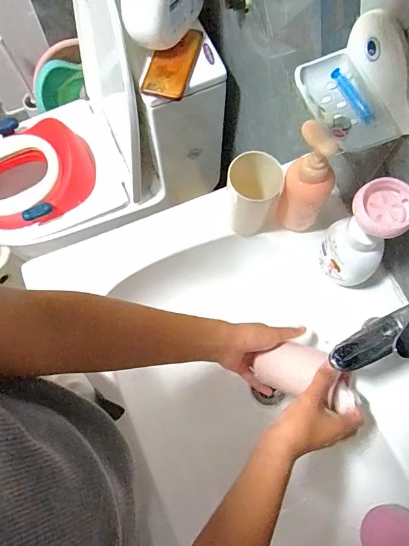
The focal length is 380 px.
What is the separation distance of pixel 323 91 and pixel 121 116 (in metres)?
0.703

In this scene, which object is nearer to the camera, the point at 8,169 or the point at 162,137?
the point at 162,137

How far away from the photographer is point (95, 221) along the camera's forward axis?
3.216ft

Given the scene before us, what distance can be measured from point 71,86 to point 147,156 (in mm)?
714

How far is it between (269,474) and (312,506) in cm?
20.1

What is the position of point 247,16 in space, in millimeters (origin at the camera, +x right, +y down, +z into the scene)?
(71, -418, 645)

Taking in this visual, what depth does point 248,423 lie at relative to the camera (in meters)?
0.594

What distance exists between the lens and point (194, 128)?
81.6 cm

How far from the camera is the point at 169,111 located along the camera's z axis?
29.90 inches

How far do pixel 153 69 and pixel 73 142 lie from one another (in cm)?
39.6

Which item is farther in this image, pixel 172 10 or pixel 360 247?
pixel 172 10

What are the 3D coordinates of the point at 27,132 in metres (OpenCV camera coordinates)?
(-0.453, -0.358, 0.989)

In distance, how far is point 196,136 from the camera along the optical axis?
83.6 cm

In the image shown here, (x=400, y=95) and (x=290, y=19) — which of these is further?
(x=290, y=19)

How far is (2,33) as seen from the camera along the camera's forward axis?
1247 millimetres

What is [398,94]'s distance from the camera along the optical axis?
1.358ft

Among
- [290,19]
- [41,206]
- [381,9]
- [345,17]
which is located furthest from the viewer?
[41,206]

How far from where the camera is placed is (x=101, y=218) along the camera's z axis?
97.8 centimetres

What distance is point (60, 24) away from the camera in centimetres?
136.5

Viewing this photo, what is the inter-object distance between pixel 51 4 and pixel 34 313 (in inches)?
54.23

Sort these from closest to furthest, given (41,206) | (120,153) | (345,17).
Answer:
(345,17) < (41,206) < (120,153)

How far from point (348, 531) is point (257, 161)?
1.580 feet

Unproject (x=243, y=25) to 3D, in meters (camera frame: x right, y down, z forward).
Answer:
(0.065, -0.416, 0.665)
